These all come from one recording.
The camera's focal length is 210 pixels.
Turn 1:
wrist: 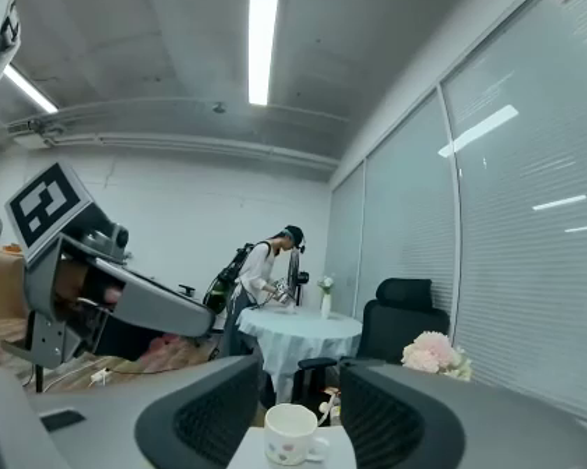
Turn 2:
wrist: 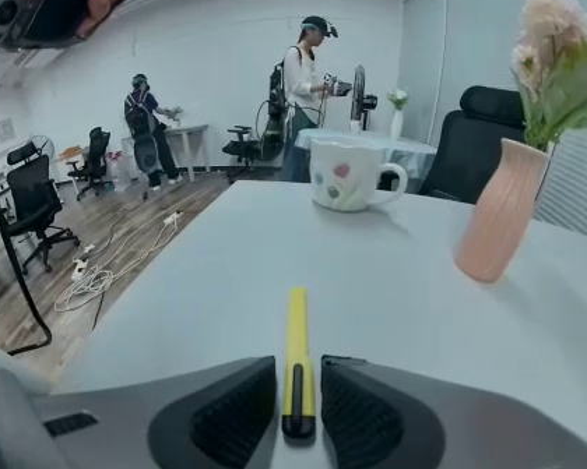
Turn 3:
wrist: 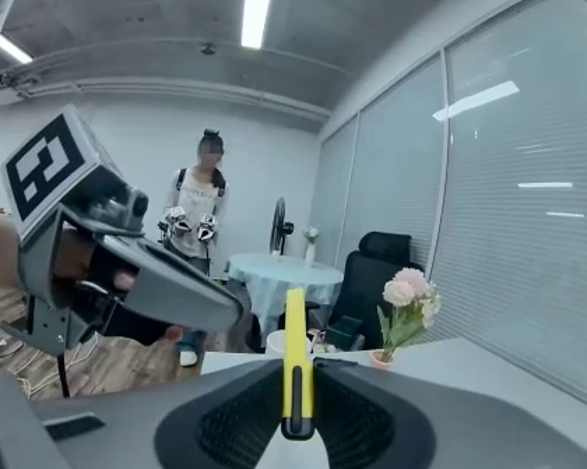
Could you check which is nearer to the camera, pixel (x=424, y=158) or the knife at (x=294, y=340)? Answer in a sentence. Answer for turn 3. Checking pixel (x=424, y=158) against the knife at (x=294, y=340), the one with less depth is the knife at (x=294, y=340).
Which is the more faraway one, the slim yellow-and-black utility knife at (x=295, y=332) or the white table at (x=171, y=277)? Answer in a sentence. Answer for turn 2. Between the white table at (x=171, y=277) and the slim yellow-and-black utility knife at (x=295, y=332), the one that lies farther from the camera is the white table.
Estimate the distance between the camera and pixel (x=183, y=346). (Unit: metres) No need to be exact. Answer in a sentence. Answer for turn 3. The camera is separated from pixel (x=183, y=346) by 1.4 m.
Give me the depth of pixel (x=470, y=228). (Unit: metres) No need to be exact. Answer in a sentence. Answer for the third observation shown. The camera sees pixel (x=470, y=228) at a depth of 0.8 m.
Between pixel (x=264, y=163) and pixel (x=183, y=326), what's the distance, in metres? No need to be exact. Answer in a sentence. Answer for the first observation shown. The distance from pixel (x=264, y=163) to pixel (x=183, y=326) is 3.6 m.
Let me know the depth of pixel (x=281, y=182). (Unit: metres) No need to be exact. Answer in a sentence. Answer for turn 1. The picture puts pixel (x=281, y=182) at a depth of 3.4 m.
